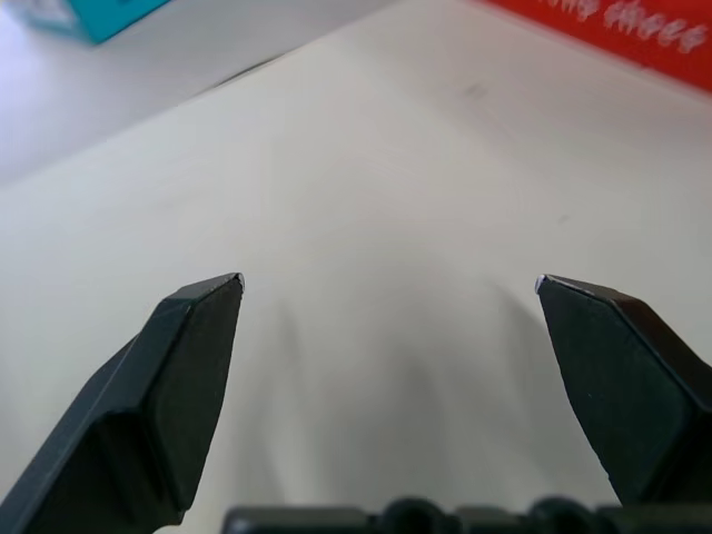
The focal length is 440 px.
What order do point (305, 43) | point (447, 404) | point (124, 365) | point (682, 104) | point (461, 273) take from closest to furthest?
point (124, 365) → point (447, 404) → point (461, 273) → point (682, 104) → point (305, 43)

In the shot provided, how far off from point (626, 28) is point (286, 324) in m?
0.18

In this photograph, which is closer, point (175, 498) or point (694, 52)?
point (175, 498)

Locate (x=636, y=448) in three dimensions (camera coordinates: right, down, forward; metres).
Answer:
(0.044, 0.028, 0.068)

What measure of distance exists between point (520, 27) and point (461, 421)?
20.0 centimetres

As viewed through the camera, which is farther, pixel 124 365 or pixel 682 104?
pixel 682 104

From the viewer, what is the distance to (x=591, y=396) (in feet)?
0.26

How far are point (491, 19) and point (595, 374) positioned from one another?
8.29 inches

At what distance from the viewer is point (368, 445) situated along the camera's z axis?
10.8cm

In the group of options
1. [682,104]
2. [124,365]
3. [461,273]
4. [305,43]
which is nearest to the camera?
[124,365]

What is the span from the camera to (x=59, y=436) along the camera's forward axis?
0.188 ft

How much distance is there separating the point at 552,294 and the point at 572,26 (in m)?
0.17

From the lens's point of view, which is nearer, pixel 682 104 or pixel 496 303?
pixel 496 303

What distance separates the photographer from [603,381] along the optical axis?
7.7 cm

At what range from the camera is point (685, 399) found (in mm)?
59

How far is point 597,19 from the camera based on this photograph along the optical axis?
0.623ft

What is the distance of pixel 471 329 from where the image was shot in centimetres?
12.2

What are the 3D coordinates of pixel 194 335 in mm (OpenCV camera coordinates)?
(-27, 11, 73)

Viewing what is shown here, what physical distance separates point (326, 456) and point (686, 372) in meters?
0.08

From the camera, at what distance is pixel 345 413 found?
4.48 inches

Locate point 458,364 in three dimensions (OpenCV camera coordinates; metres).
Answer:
(0.027, 0.026, 0.117)

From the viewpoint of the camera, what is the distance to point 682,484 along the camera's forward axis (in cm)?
6.2
